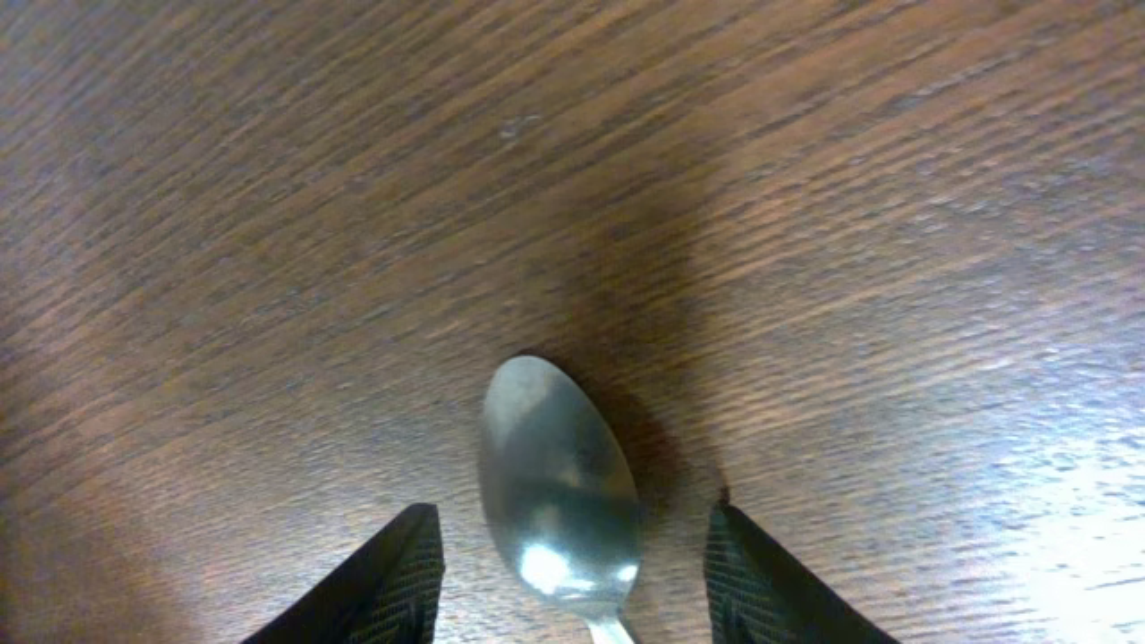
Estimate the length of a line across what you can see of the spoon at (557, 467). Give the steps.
True size ≈ 4.3 cm
Edges: (554, 366), (563, 609)
Apparent size = √((563 − 554)² + (609 − 366)²) = 243 px
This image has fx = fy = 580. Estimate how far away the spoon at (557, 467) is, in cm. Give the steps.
Distance from the camera = focal length × true size / apparent size = 580 × 4.3 / 243 = 10.3 cm
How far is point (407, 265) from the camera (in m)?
0.102
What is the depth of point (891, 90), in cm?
7.5
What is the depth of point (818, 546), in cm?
9.3
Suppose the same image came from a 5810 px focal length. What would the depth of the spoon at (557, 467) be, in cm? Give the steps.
Distance from the camera = focal length × true size / apparent size = 5810 × 4.3 / 243 = 102.8 cm
